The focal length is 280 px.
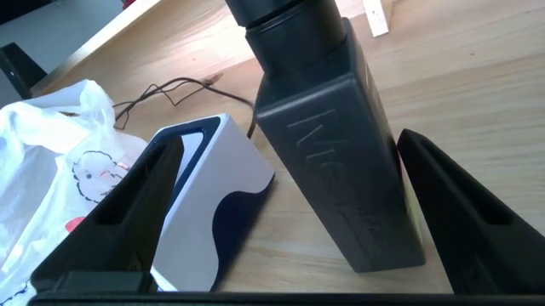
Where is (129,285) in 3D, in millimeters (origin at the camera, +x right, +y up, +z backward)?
(-30, -28, -58)

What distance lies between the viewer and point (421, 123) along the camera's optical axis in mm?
189

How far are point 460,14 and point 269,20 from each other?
0.910 feet

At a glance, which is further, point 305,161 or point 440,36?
point 440,36

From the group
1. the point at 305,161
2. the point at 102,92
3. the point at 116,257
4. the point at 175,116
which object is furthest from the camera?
the point at 175,116

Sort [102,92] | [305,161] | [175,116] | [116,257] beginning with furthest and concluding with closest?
[175,116]
[102,92]
[305,161]
[116,257]

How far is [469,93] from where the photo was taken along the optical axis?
18.9 centimetres

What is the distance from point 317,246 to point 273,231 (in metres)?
0.034

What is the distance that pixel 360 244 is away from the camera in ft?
0.391

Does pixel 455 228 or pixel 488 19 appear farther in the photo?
pixel 488 19

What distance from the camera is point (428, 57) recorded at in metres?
0.243

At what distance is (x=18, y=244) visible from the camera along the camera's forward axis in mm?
255

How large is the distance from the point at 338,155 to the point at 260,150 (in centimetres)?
18.7

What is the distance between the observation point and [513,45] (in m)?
0.201

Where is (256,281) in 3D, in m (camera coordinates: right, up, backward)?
(-0.009, -0.074, -0.160)

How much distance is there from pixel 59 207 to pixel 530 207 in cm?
33.8

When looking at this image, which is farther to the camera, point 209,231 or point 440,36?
point 440,36

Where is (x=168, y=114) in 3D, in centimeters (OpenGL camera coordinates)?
(-20.2, 7.7, -54.1)

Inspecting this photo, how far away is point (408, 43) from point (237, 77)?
28.8cm

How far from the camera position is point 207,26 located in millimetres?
510

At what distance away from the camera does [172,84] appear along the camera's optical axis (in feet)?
2.127

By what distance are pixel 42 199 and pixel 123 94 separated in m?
0.407

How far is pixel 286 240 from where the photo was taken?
171mm
